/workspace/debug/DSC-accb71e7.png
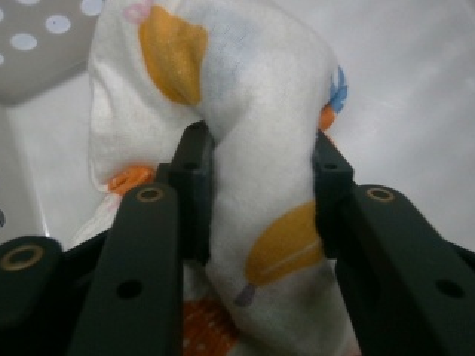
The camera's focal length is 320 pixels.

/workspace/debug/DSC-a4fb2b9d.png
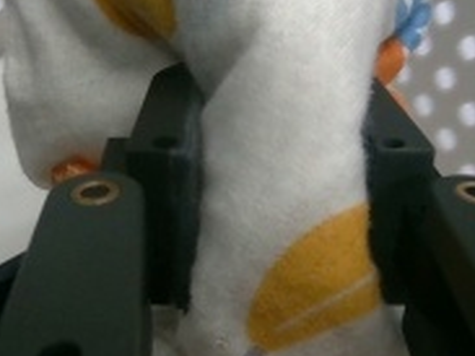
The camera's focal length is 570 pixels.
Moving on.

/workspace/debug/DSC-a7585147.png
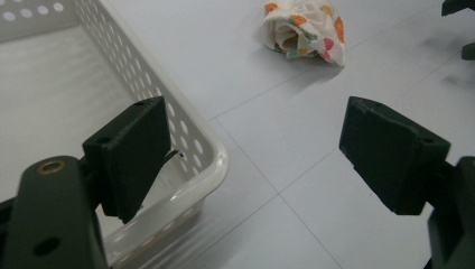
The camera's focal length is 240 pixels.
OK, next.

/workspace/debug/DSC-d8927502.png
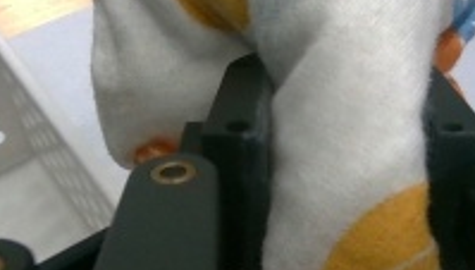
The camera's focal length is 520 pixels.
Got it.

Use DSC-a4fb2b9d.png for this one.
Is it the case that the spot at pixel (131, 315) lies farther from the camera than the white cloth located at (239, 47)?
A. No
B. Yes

A

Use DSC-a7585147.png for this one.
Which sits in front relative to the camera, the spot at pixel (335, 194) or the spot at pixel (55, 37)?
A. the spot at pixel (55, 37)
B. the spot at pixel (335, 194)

B

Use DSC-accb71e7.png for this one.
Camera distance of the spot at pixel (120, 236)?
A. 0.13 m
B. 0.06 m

B

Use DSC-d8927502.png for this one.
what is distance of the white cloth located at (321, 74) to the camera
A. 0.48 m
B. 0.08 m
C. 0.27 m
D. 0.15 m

B

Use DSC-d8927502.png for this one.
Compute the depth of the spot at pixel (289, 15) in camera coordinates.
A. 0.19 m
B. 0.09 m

B

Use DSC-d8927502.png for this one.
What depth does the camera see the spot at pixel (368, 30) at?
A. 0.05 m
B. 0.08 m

B

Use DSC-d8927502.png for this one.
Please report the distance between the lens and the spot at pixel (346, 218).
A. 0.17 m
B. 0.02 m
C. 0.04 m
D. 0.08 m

D

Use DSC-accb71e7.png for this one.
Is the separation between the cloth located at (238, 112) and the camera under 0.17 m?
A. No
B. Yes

B

